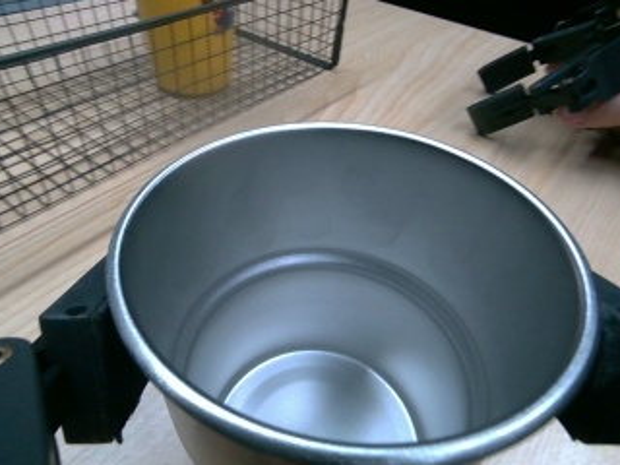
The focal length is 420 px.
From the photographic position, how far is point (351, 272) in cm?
11.3

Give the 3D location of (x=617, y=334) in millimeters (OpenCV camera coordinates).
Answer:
(45, 15, 63)

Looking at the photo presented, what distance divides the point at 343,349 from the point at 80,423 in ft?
0.257

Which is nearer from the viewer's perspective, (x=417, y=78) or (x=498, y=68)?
(x=498, y=68)

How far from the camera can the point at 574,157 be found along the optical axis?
311 millimetres

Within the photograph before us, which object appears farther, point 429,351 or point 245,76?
point 245,76

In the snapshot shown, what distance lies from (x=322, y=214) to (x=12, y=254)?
0.567ft

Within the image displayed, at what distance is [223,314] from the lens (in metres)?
0.104

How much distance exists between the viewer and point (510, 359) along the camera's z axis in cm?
8.1

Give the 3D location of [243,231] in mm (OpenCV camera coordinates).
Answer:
(-16, 0, 98)

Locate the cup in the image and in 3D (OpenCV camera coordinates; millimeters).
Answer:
[351,310], at (12, 22, 120)

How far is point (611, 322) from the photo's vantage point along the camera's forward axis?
6.4 centimetres

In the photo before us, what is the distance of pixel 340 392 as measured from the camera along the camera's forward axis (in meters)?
0.121

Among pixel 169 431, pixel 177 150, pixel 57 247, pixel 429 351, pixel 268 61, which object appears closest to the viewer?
pixel 429 351

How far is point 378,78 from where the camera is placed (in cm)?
37.8

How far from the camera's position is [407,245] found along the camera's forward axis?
0.102 meters

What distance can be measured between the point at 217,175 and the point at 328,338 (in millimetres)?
65

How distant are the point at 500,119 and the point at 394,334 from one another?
0.241 m
